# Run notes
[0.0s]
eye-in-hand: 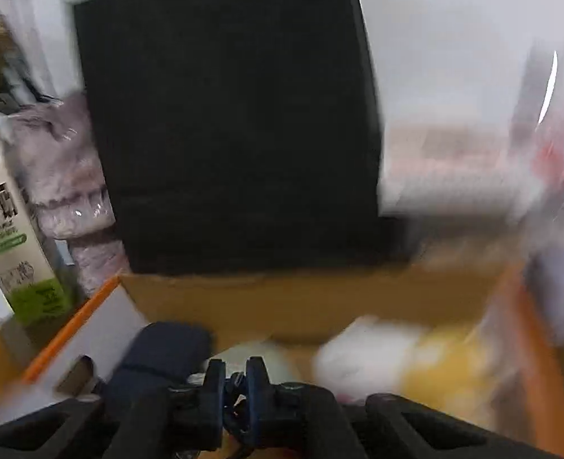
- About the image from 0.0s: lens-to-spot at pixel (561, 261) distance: 28.0 cm.
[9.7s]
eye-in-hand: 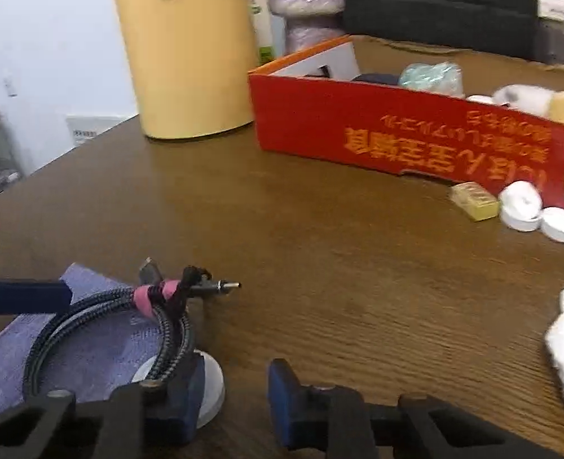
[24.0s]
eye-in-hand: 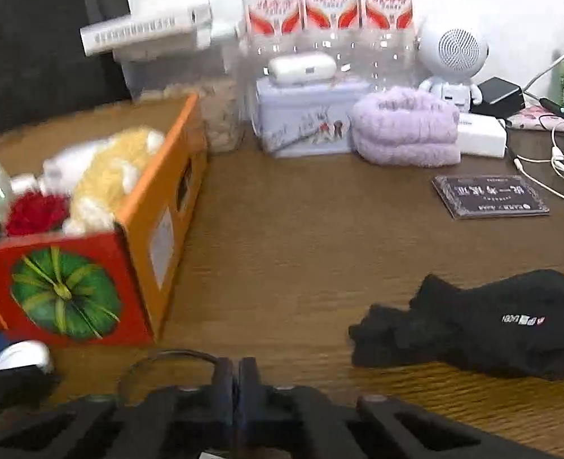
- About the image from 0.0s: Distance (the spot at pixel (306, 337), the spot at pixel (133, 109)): 23.7 cm.
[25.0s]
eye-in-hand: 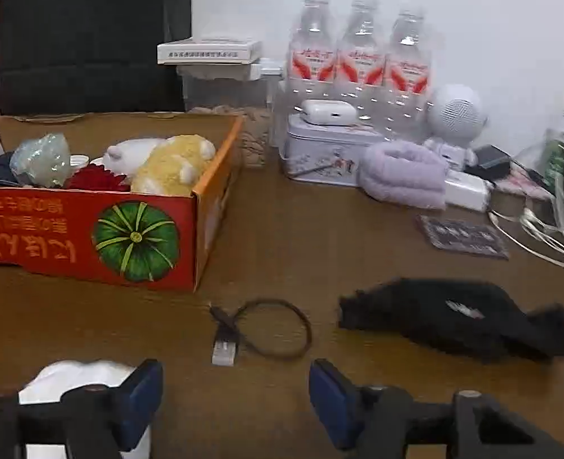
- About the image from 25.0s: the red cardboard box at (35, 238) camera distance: 24.7 cm.
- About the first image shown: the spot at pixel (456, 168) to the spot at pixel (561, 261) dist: 12.7 cm.
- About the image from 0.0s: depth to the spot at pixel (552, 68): 30.5 cm.
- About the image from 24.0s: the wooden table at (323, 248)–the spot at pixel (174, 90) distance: 21.5 cm.
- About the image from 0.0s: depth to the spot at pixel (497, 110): 34.9 cm.
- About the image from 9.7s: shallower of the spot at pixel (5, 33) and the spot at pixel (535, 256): The spot at pixel (535, 256).
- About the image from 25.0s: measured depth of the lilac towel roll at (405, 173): 40.9 cm.
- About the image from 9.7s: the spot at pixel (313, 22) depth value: 53.6 cm.
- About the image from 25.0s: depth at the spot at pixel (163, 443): 16.6 cm.
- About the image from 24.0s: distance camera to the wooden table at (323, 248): 25.2 cm.
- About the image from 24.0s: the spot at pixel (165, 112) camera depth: 34.3 cm.
